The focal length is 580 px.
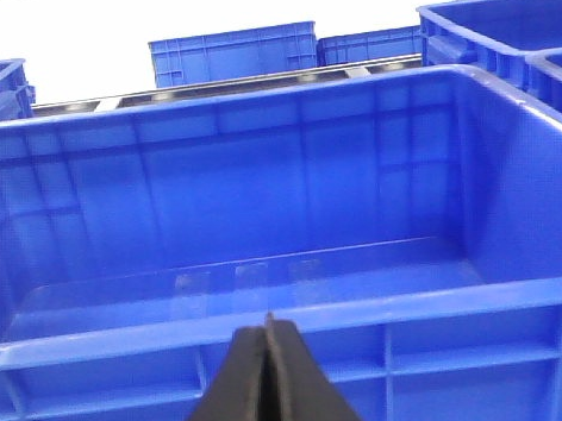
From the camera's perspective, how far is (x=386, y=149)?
51.5 centimetres

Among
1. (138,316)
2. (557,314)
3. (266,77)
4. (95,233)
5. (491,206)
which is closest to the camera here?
(557,314)

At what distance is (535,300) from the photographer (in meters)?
0.209

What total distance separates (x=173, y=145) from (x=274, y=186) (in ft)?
0.313

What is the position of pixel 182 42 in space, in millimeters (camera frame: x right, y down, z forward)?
(-250, -429, 1483)

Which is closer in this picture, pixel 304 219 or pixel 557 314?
pixel 557 314

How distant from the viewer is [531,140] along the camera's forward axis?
379mm

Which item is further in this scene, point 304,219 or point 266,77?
point 266,77

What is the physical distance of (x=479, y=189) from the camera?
0.474 m

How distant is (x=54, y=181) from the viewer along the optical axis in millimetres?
501

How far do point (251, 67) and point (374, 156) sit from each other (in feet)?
3.473

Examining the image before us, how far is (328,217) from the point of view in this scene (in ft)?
1.766

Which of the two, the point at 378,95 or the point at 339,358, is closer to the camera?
the point at 339,358

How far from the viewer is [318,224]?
541mm

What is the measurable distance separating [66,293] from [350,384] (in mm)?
382

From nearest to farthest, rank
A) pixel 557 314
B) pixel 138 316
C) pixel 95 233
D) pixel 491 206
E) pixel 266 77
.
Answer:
pixel 557 314
pixel 491 206
pixel 138 316
pixel 95 233
pixel 266 77

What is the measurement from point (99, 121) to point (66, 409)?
313mm

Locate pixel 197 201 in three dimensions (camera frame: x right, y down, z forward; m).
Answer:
(-0.075, -0.008, 0.520)

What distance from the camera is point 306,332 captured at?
0.681 ft

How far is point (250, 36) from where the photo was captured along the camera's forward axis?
1490 millimetres

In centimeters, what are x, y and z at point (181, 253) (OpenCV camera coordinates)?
(-9.3, 4.0, 54.2)

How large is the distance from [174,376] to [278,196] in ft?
1.043

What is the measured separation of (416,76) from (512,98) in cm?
10.5
